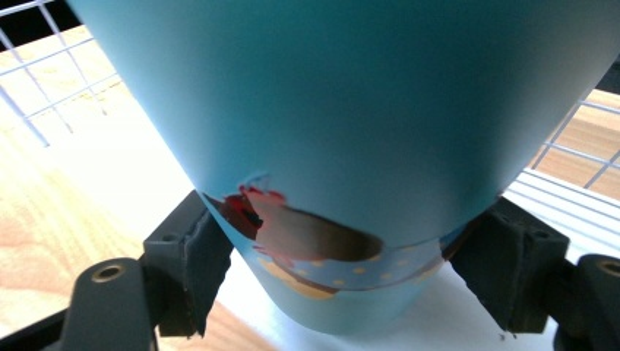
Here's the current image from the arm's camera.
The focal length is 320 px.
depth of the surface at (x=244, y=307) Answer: 14.4 centimeters
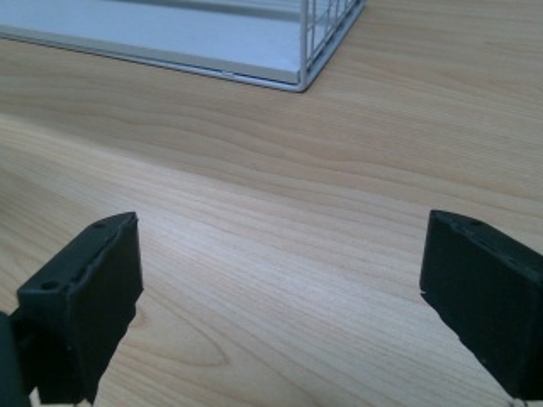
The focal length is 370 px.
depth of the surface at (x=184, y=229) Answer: 18.5 centimeters
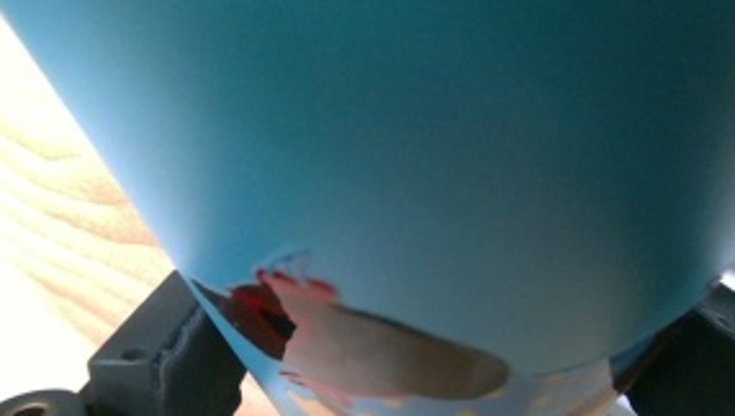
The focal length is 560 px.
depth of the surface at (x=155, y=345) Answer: 6.9 centimeters
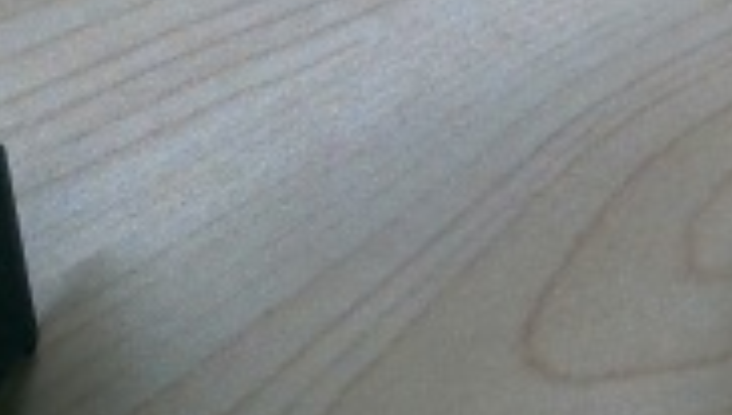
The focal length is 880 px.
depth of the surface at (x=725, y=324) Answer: 9.9 centimeters
